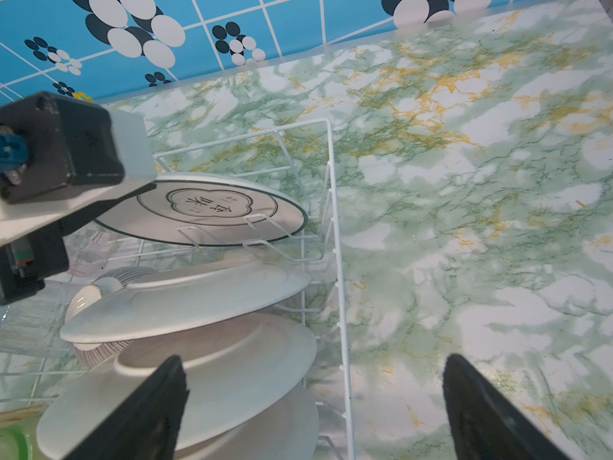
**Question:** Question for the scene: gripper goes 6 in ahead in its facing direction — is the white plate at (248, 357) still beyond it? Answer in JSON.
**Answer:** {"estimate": false}

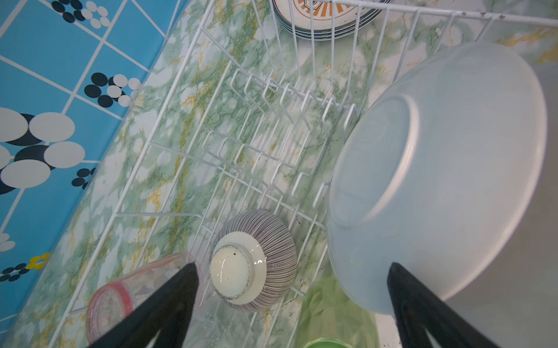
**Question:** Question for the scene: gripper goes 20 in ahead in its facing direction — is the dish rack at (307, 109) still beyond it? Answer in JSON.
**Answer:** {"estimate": false}

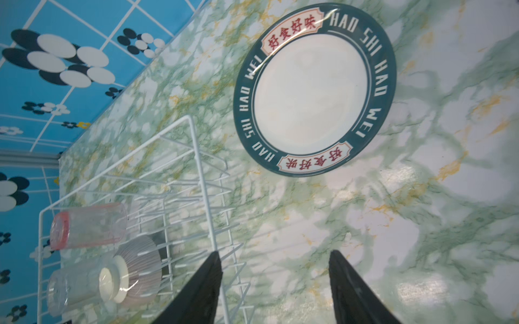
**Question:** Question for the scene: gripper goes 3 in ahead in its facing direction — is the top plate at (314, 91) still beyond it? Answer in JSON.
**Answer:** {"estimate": true}

